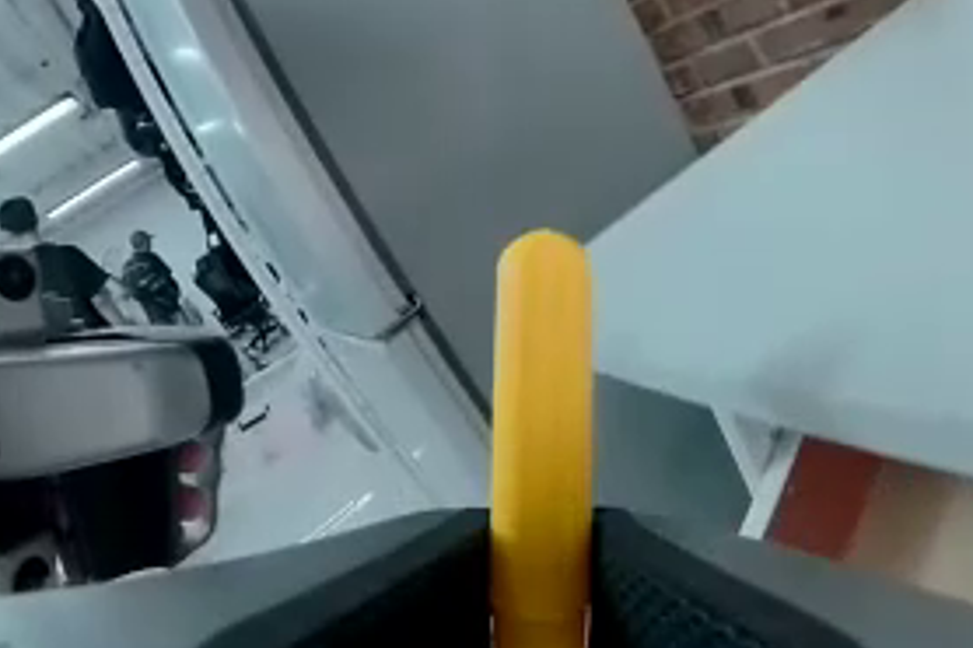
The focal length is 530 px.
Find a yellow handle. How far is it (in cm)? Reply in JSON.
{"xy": [544, 373], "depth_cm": 10.6}
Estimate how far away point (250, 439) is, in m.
2.629
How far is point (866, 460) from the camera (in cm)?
27.8
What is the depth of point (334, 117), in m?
0.489
